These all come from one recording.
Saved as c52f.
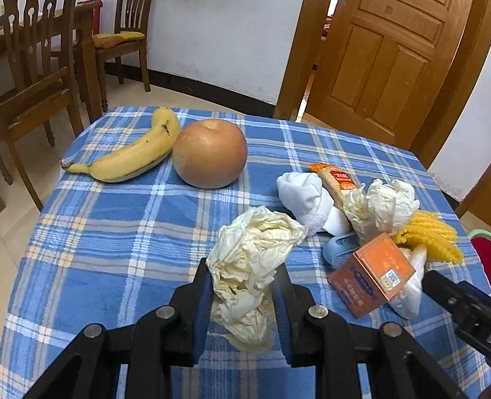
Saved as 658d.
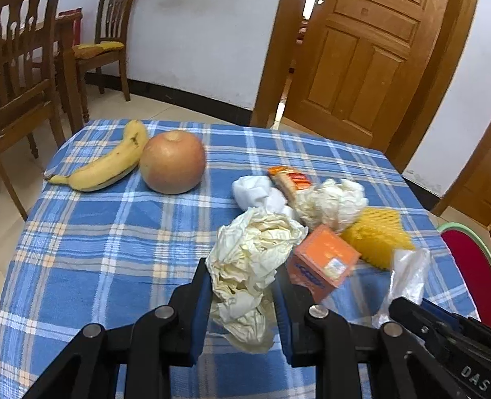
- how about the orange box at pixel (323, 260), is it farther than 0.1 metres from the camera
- Yes.
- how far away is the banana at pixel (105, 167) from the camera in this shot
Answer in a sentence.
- The image puts the banana at pixel (105, 167) at a depth of 0.233 metres.
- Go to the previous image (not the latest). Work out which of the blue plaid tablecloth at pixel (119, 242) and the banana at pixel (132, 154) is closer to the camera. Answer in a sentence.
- Of the banana at pixel (132, 154) and the blue plaid tablecloth at pixel (119, 242), the one nearer the lens is the blue plaid tablecloth.
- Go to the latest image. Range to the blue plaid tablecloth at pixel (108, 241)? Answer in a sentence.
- The blue plaid tablecloth at pixel (108, 241) has a depth from the camera of 0.202 metres.
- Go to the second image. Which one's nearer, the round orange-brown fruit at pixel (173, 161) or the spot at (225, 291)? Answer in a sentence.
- Comparing the round orange-brown fruit at pixel (173, 161) with the spot at (225, 291), the nearer to the camera is the spot at (225, 291).
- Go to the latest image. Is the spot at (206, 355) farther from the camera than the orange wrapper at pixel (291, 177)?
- No.
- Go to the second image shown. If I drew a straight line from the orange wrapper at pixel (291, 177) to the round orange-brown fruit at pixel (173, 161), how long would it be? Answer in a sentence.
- The 3D distance between the orange wrapper at pixel (291, 177) and the round orange-brown fruit at pixel (173, 161) comes to 0.140 metres.
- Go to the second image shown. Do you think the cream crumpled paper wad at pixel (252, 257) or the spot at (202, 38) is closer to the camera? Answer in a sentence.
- Between the cream crumpled paper wad at pixel (252, 257) and the spot at (202, 38), the lens is nearest to the cream crumpled paper wad at pixel (252, 257).
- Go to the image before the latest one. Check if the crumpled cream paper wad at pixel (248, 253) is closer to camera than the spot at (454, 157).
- Yes.
